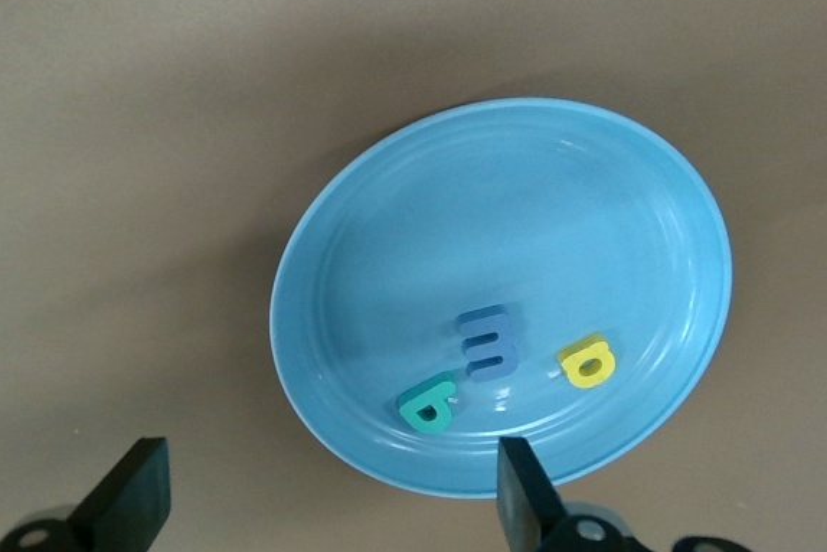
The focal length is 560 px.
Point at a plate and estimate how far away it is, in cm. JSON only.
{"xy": [510, 203], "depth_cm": 23.7}
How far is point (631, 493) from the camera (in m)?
0.318
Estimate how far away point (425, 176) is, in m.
0.228
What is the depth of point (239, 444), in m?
0.289
